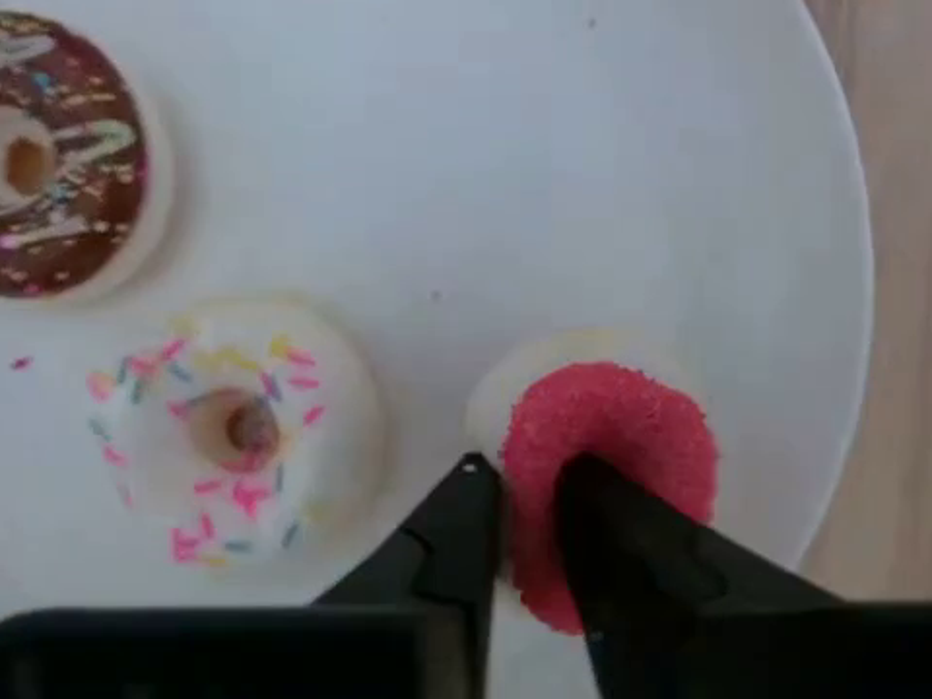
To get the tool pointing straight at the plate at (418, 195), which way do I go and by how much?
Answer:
1.9cm to the left, 4.3cm up
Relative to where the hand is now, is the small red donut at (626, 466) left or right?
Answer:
right
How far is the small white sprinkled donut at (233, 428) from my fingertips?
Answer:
5.1cm
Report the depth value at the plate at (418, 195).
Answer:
11.9cm
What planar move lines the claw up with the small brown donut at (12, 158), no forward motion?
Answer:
8.5cm to the left, 5.1cm up
